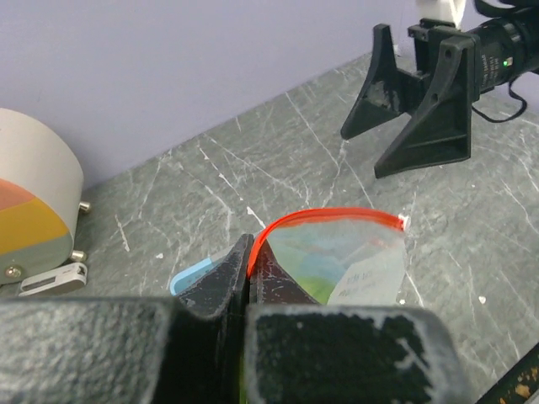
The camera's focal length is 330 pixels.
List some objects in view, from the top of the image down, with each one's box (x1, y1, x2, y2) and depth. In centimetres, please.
- light blue plastic object: [169, 247, 231, 296]; 44.1 cm
- white gray plastic device: [19, 263, 88, 296]; 53.8 cm

